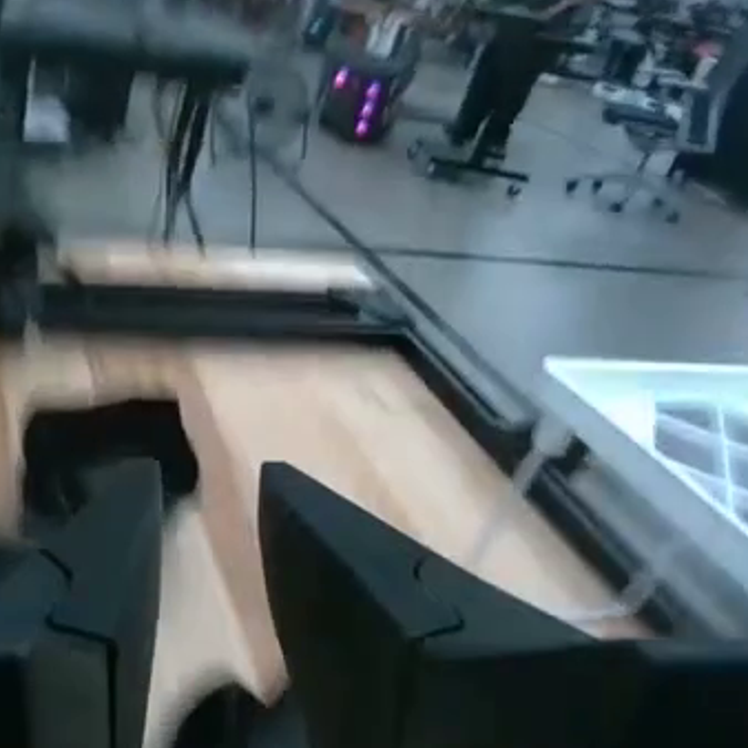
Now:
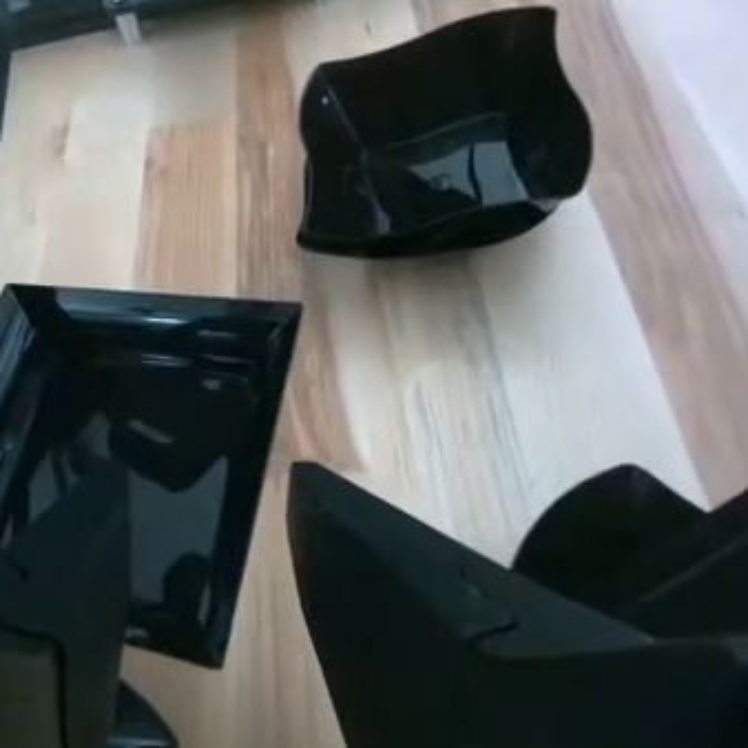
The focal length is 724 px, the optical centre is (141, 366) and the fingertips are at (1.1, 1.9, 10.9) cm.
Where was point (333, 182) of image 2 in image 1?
[42, 483]
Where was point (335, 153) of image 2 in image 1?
[44, 465]
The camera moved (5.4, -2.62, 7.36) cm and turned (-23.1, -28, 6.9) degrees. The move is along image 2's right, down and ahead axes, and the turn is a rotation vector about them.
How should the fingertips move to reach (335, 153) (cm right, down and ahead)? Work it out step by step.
Match in image 1: (44, 465)
Lens distortion: small
Without the rotation = (44, 465) rotated by (23.1, 28, -6.9) degrees = (411, 148)
Parallax in x = 411 − 335 = 76 px
Pixels from centre = 411 − 141 = 270 px
Depth = (focal length × move right − pixels from centre × move ahead) ÷ parallax = (724 × 5.4 − 270 × 7.36) ÷ 76 = (3909.6 − 1987.2) ÷ 76 = 1922.4 ÷ 76 = 25.3 cm
Right of the camera = (x − centre x) × depth ÷ focal length = (335 − 141) × 25.3 ÷ 724 = 6.8 cm
Down from the camera = (y − centre y) × depth ÷ focal length = (153 − 366) × 25.3 ÷ 724 = -7.4 cm
Offset = (right, down, depth) − fingertips = (6.8, -7.4, 25.3) − (1.1, 1.9, 10.9) = (5.7, -9.3, 14.4) cm
Between the fingers? no
